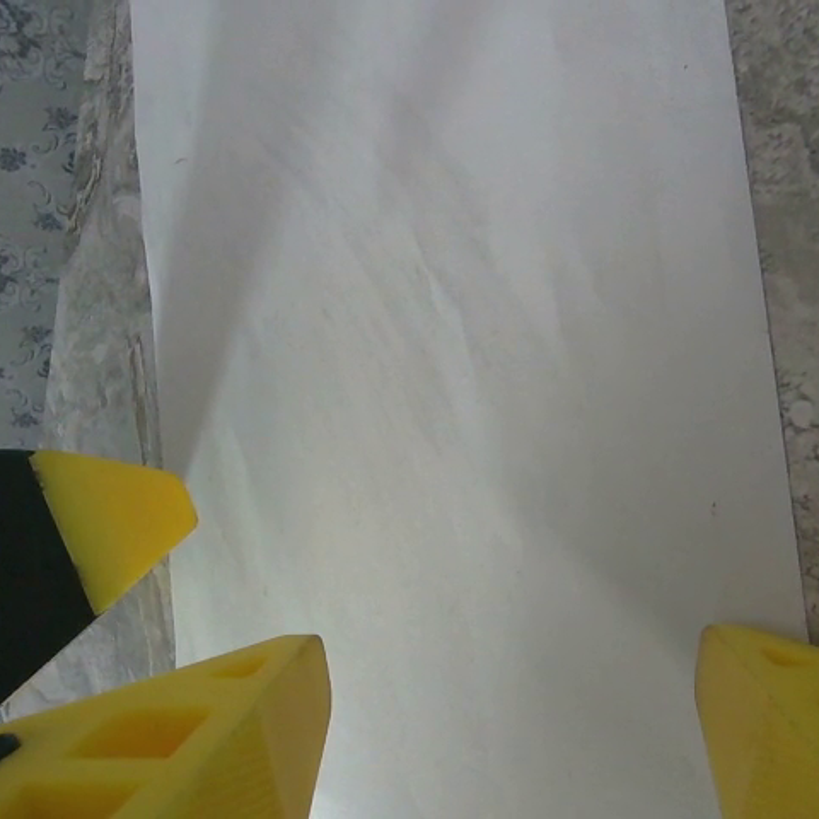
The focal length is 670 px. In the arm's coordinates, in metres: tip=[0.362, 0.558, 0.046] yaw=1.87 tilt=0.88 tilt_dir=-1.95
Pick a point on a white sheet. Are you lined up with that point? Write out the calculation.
White sheet: pixel (471, 427)
Going straight down, the gripper lands at: (605, 629)
Offset right in the picture ≈ -0.028 m
Offset up in the picture ≈ 0.035 m
Picture right, in the arm's axes = (cos(yaw), sin(yaw)) = (cos(1.87), sin(1.87)) = (-0.295, 0.956)
Picture up, in the arm's axes = (-sin(yaw), cos(yaw)) = (-0.956, -0.295)
Move = offset right · picture right + offset up · picture up = -0.028 · (-0.295, 0.956) + 0.035 · (-0.956, -0.295) = (-0.025, -0.037) m
Goal = tip + move = (0.362, 0.558) + (-0.025, -0.037) = (0.337, 0.521) m
Distance to move = √((-0.025)² + (-0.037)²) = 0.045 m
Lined up (within 0.02 m)? 0.045 ≥ 0.02, so no
